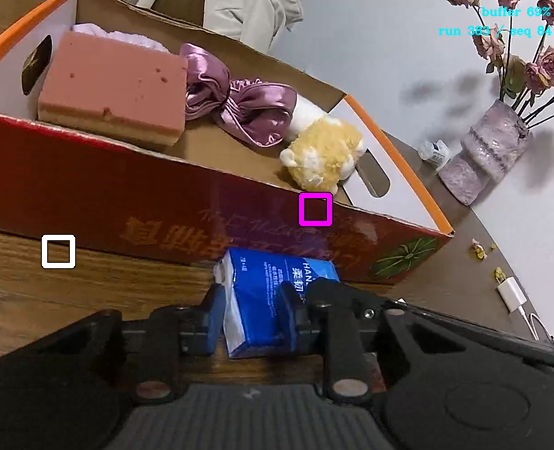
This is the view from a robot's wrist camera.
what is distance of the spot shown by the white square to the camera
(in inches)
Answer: 5.5
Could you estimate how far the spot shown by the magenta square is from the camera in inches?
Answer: 6.6
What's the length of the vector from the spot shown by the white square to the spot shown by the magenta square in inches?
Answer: 5.1
